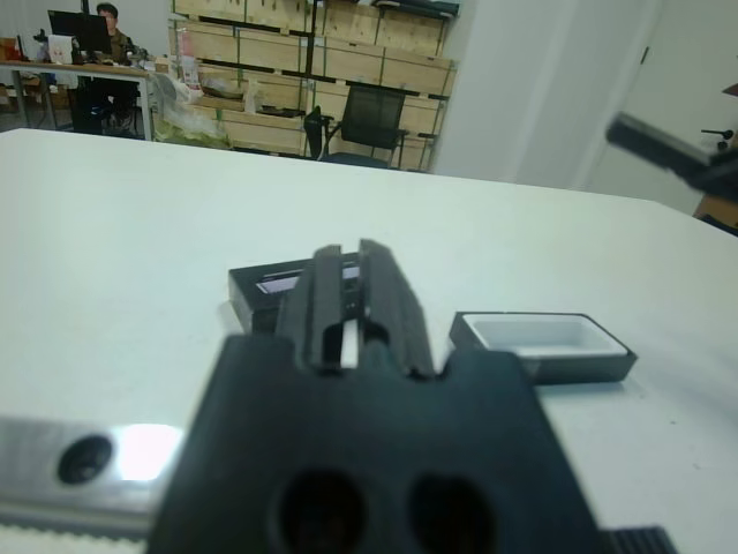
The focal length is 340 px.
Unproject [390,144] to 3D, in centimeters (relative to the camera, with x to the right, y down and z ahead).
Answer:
(26.5, -93.0, 234.9)

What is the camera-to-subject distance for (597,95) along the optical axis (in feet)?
7.753

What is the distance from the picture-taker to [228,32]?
226.7 centimetres

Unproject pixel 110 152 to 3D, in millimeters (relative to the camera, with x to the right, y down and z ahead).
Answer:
(-364, -191, 509)

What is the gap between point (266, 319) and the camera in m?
0.201

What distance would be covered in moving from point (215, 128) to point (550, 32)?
7.476 ft

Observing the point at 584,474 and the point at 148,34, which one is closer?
the point at 584,474

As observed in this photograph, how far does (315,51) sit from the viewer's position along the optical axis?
234.2 cm

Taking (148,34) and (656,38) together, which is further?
(148,34)

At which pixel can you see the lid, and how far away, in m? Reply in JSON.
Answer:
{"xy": [268, 287], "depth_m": 0.218}

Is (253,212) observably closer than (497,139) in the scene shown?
Yes

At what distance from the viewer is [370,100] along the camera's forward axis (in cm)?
223.2

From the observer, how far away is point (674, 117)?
2.035 metres

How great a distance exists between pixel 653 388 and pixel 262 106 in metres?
2.772

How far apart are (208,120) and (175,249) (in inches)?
88.47

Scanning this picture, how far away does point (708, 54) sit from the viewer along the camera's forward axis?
5.947 feet

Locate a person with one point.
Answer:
(108, 17)

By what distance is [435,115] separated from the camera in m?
2.567

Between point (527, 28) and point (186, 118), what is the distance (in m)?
2.272
